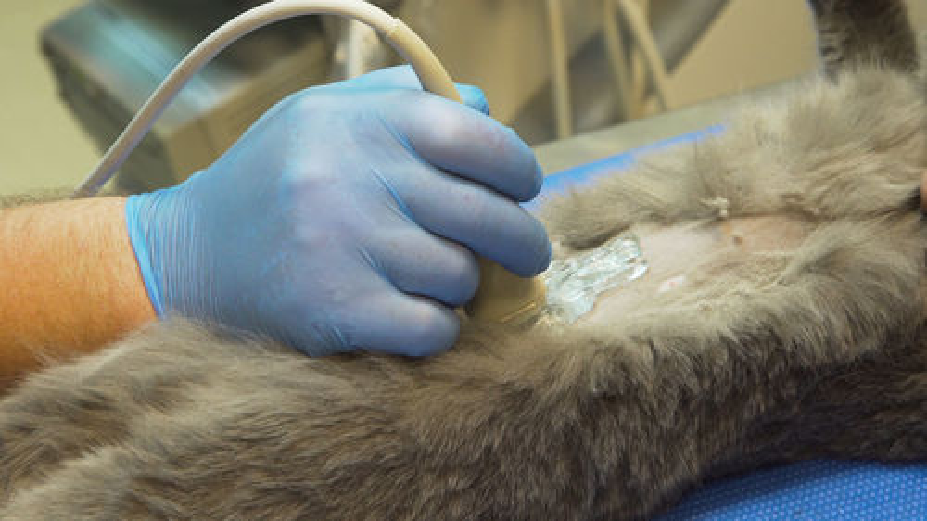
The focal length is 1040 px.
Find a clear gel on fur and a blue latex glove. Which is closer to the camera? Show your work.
Clear gel on fur: at (590, 277), depth ≈ 50.2 cm
Blue latex glove: at (345, 219), depth ≈ 44.0 cm
Comparison: 44.0 < 50.2
Answer: blue latex glove
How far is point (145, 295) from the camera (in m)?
0.499
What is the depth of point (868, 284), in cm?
44.3
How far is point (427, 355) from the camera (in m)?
0.439
